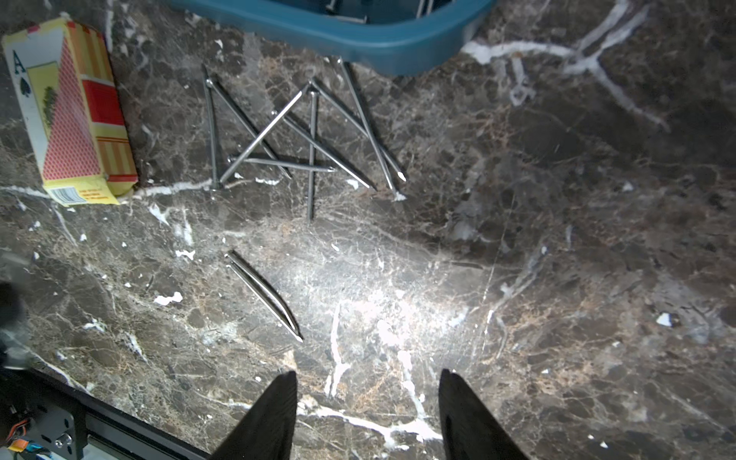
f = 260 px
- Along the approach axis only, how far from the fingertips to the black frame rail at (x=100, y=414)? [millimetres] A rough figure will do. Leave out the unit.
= 98
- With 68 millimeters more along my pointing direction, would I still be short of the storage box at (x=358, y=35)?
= no
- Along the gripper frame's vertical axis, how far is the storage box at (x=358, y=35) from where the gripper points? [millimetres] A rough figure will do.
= up: 104
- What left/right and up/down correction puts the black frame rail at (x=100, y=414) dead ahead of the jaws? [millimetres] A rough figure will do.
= left: 278, down: 187
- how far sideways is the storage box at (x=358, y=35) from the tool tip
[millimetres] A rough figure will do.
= left: 3
